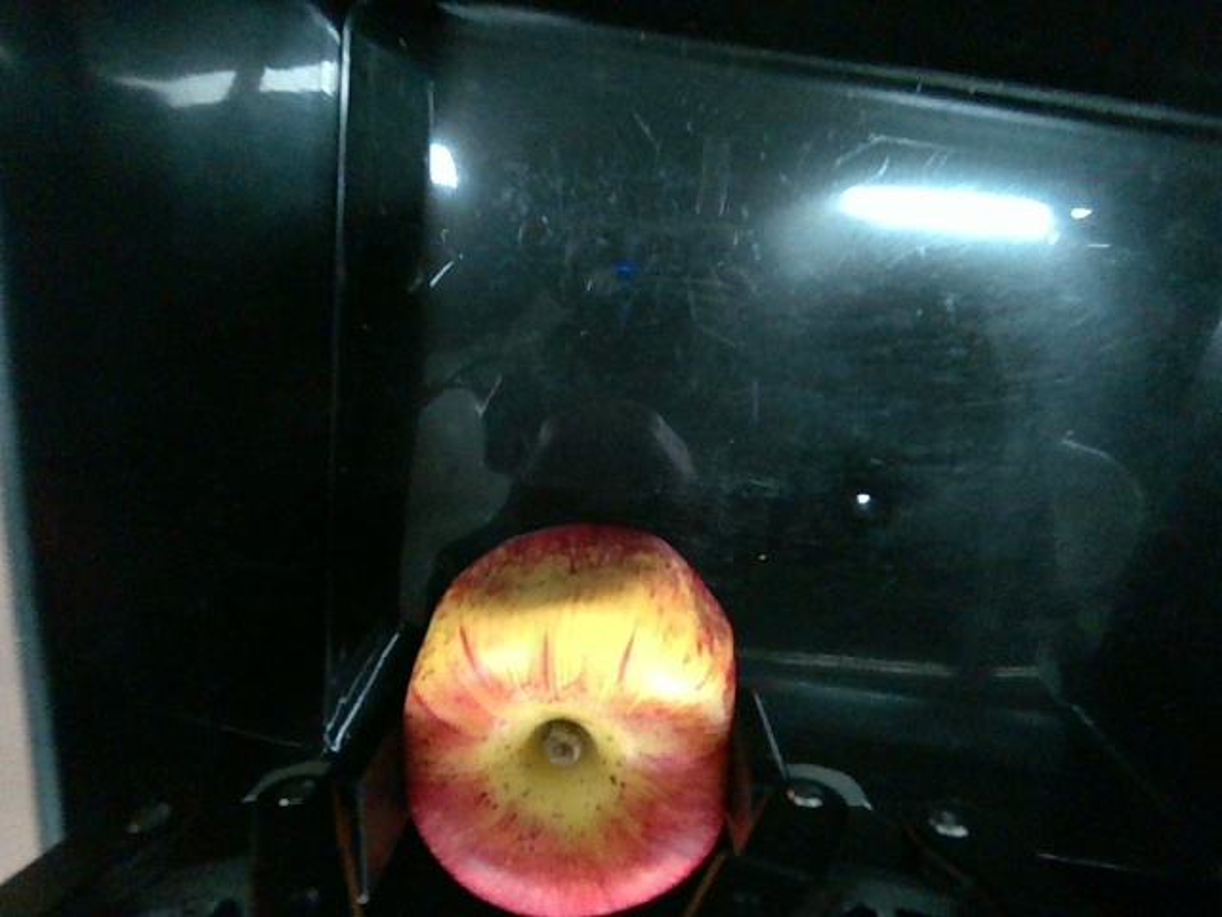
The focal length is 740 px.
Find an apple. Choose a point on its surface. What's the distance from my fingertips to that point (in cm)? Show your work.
Where the fingertips would meet: at (570, 746), depth ≈ 16.4 cm
Apple: at (569, 702), depth ≈ 12.8 cm
Forward = object depth - fingertip depth = 12.8 - 16.4 = -3.6 cm
Right of the fingertips ≈ 0.2 cm
Down from the fingertips ≈ -2.2 cm
Straight-line distance = √(forward² + right² + down²) = √((-3.6)² + 0.2² + (-2.2)²) = 4.2 cm
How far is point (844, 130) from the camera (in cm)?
17.9
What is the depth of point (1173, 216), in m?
0.182
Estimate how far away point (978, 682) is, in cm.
22.2
